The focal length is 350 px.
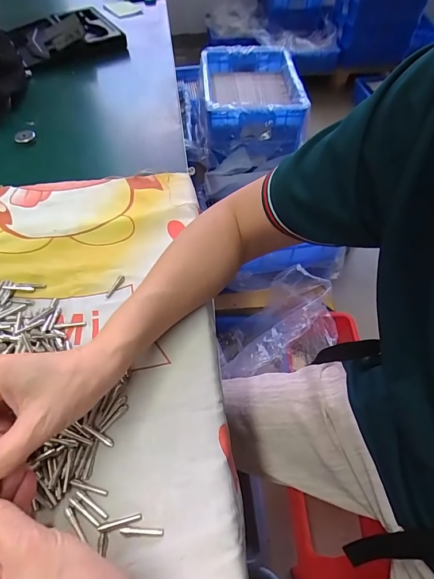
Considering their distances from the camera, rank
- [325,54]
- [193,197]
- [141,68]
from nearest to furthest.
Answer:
[193,197] → [141,68] → [325,54]

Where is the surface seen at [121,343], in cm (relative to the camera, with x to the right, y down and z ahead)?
(-7.0, 4.0, 25.6)

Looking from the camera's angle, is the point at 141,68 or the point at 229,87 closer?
the point at 141,68

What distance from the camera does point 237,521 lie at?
0.250 m

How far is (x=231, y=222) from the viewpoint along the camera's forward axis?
1.137 feet

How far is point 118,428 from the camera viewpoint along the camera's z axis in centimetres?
28.3

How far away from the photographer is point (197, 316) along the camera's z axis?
0.338 meters

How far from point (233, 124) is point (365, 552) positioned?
0.992 meters

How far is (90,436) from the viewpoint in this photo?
0.276m

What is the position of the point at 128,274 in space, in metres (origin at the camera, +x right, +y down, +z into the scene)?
(-0.095, -0.016, 0.376)

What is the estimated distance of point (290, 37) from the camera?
1.732 m

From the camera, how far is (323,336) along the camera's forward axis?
880 millimetres

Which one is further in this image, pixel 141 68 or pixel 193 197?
pixel 141 68

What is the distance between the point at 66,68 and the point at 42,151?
23.4 cm

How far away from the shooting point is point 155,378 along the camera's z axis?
0.306m

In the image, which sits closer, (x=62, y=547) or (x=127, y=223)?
(x=62, y=547)

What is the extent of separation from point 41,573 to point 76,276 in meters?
0.260

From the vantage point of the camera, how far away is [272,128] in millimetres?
1005

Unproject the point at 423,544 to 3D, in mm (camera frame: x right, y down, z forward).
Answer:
(205, 253, 345)

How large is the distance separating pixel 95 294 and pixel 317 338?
659 mm

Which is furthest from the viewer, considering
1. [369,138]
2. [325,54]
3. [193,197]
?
[325,54]

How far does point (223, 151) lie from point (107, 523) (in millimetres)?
1013

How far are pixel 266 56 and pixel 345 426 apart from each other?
119.7 cm
